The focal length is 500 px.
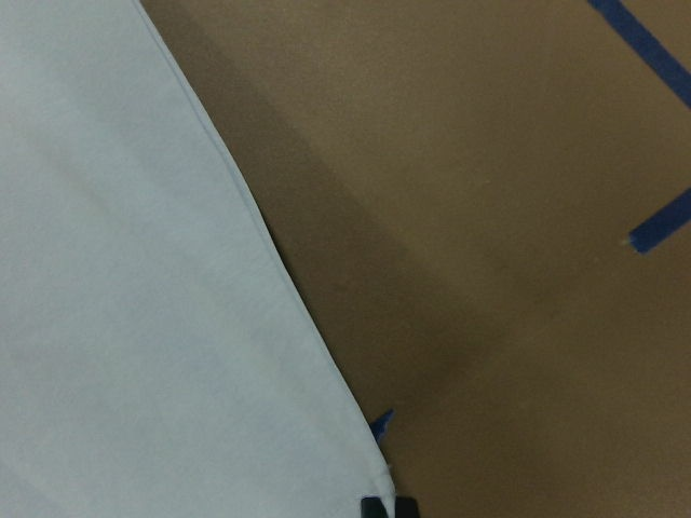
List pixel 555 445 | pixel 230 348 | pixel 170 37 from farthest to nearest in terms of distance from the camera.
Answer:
pixel 170 37, pixel 230 348, pixel 555 445

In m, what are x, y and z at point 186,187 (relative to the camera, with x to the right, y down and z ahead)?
(-0.074, -0.032, 0.230)

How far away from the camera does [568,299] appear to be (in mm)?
202

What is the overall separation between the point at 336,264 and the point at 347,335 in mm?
31

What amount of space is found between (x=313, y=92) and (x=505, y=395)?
0.156 meters

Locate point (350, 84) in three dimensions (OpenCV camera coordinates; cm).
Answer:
(0.2, -7.9, 22.8)

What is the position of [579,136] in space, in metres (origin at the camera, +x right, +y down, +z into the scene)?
(0.098, -0.051, 0.210)

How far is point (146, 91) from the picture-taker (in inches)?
9.44

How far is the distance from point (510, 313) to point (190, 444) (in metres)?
0.146

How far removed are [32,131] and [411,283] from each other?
198mm

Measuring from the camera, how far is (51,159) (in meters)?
0.241

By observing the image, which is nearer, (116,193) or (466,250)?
(466,250)

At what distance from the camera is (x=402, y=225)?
21.6cm

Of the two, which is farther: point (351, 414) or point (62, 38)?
point (62, 38)

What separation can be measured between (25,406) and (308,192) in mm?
161

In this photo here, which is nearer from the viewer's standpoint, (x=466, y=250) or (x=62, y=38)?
(x=466, y=250)

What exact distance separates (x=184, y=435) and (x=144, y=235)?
0.298 ft

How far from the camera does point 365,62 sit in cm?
22.8

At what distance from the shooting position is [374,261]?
21.5 centimetres

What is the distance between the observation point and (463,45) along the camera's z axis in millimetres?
223

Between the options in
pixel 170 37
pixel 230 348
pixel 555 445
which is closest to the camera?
pixel 555 445

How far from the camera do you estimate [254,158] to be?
0.229 metres

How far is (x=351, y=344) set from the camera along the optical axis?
0.693 ft
